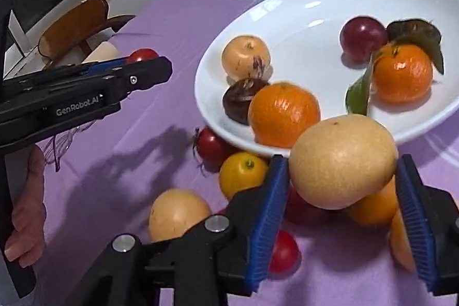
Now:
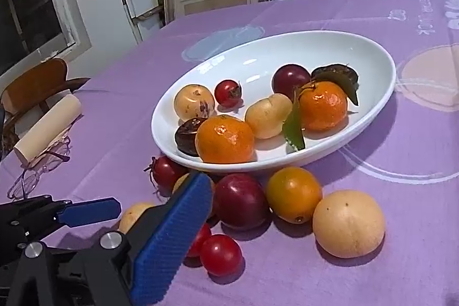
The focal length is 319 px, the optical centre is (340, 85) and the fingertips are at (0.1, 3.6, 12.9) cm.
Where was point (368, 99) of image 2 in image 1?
[456, 68]
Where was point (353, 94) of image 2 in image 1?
[438, 60]
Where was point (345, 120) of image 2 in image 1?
[429, 92]
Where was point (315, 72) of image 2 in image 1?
[392, 27]
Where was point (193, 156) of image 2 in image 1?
[244, 129]
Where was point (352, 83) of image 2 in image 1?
[436, 46]
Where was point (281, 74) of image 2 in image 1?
[352, 28]
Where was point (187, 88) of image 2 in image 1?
[238, 40]
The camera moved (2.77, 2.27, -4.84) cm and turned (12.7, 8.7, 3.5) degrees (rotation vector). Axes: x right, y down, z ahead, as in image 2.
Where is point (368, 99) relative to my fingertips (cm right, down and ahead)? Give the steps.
In image 1: (456, 68)
Lens distortion: too large to triangulate
Estimated depth: about 30.5 cm
Right of the camera = (x - centre x) * depth / focal length = (368 - 340) * 30.5 / 319 = 2.7 cm
Down from the camera = (y - centre y) * depth / focal length = (99 - 85) * 30.5 / 319 = 1.3 cm
From the fingertips = (right, down, depth) - fingertips = (2.7, 1.3, 30.5) - (0.1, 3.6, 12.9) = (2.6, -2.3, 17.6) cm
Between the fingers? no
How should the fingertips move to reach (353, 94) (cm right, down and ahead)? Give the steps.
In image 1: (438, 60)
Lens distortion: too large to triangulate
Estimated depth: about 28.4 cm
Right of the camera = (x - centre x) * depth / focal length = (353 - 340) * 28.4 / 319 = 1.2 cm
Down from the camera = (y - centre y) * depth / focal length = (94 - 85) * 28.4 / 319 = 0.8 cm
From the fingertips = (right, down, depth) - fingertips = (1.2, 0.8, 28.4) - (0.1, 3.6, 12.9) = (1.1, -2.8, 15.5) cm
Between the fingers? no
